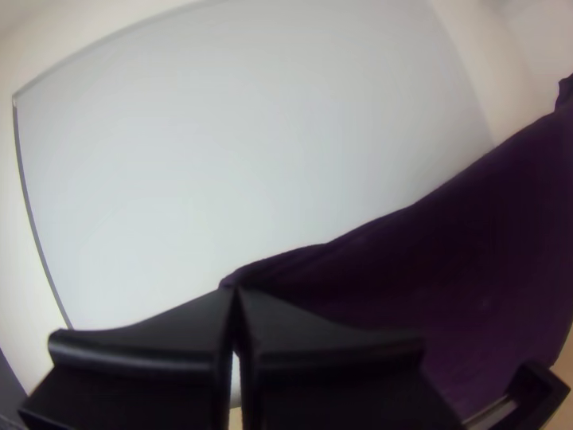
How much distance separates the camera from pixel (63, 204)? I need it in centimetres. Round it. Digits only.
70

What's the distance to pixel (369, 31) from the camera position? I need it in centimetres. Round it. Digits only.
84

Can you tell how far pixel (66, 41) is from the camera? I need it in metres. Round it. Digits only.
0.66

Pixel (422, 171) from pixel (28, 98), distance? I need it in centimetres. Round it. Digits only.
154

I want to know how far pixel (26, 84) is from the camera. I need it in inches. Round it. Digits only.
25

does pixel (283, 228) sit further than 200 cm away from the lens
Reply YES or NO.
NO

